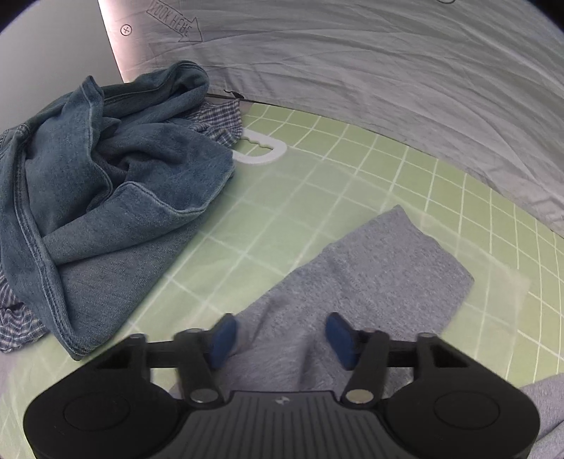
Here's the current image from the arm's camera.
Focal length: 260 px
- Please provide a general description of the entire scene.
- A black two-fingered gripper is positioned over a piece of gray fabric lying on a pale green surface marked with grid lines. A bundle of blue denim-like fabric rests on the left, with checked fabric showing around it. A wrinkled, pale sheet with small printed marks extends across the background.
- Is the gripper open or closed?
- Open
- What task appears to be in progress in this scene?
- Handling cloth items
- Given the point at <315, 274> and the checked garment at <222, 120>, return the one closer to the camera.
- the point at <315, 274>
